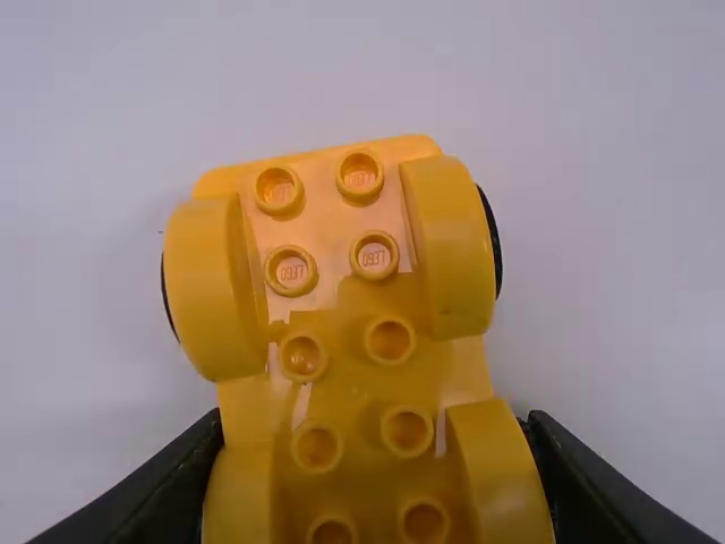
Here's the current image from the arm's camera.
Is the gripper's aim off the yellow curved block seen at (331, 277) by no more than 0.02 m?
Answer: No
What depth would a depth sensor at the camera report for the yellow curved block seen at (331, 277) (m)? A rough figure will do.
Answer: Roughly 0.08 m
